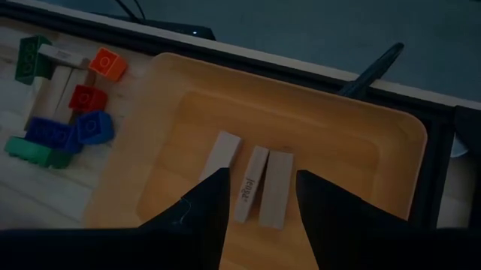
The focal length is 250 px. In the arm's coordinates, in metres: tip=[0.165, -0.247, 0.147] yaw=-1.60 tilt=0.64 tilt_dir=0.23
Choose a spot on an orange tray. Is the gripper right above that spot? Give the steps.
Orange tray: pixel (338, 150)
Going straight down, the gripper lands at: (280, 191)
Error right in the image ≈ 0.062 m
Error up in the image ≈ 0.043 m
Image right, in the arm's axes = (cos(yaw), sin(yaw)) = (cos(-1.60), sin(-1.60)) = (-0.029, -1.000)
Image up, in the arm's axes = (-sin(yaw), cos(yaw)) = (1.000, -0.029)
Move = error right × image right + error up × image up = 0.062 × (-0.029, -1.000) + 0.043 × (1.000, -0.029) = (0.041, -0.063) m
New position = tip + move = (0.165, -0.247) + (0.041, -0.063) = (0.206, -0.310) m
Length of the move = √(0.041² + (-0.063)²) = 0.075 m
Lined up (within 0.02 m)? 0.075 ≥ 0.02, so no
